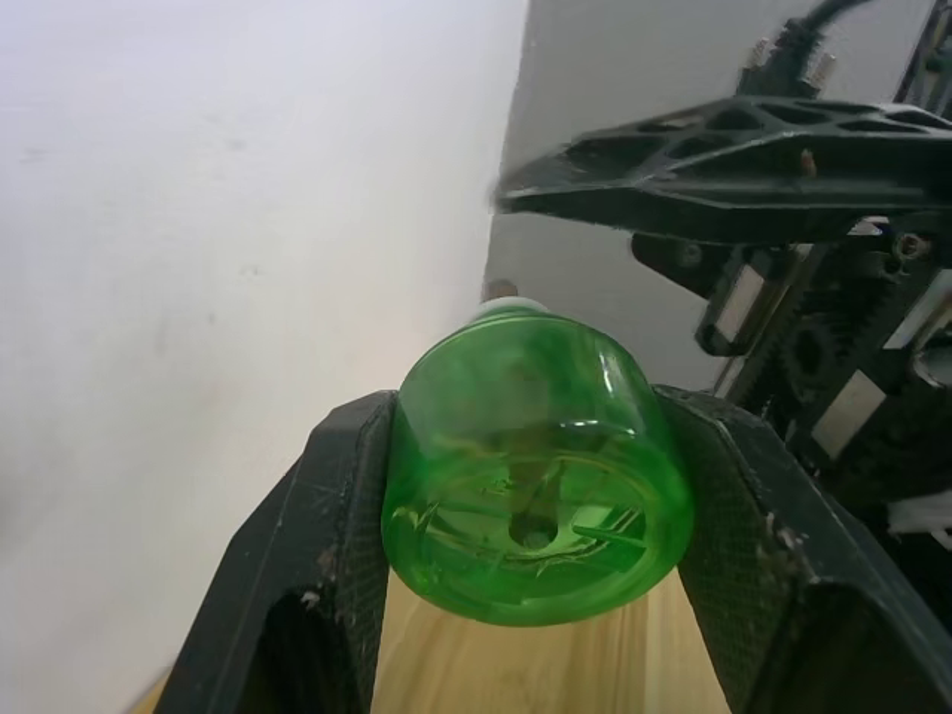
> How wide does the hand have to open to take the translucent green liquid bottle?
about 4.0 cm
